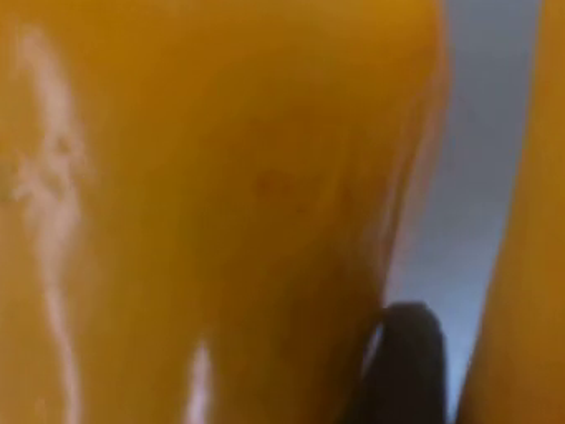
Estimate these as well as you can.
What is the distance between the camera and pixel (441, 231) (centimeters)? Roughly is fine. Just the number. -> 16
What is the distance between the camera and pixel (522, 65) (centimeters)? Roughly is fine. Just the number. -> 15
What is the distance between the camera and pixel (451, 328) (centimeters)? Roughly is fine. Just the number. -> 11
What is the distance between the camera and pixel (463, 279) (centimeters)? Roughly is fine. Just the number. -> 17
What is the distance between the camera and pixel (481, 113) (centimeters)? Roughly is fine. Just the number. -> 16
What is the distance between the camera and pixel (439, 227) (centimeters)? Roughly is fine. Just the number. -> 16
